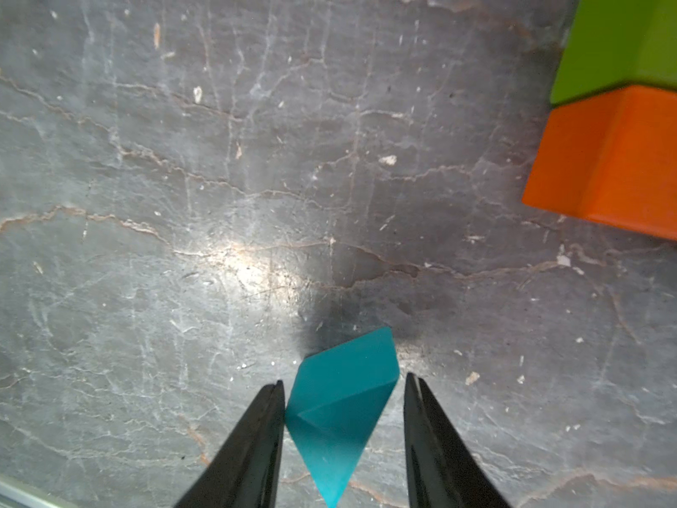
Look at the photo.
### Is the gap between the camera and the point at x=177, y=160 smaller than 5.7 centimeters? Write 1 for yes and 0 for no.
0

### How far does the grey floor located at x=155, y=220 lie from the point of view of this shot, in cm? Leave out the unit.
11.3

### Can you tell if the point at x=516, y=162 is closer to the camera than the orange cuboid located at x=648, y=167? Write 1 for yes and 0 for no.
0

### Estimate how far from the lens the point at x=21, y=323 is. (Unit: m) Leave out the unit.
0.130

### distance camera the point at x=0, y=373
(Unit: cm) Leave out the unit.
13.8

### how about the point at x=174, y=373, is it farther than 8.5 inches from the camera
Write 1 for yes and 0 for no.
0

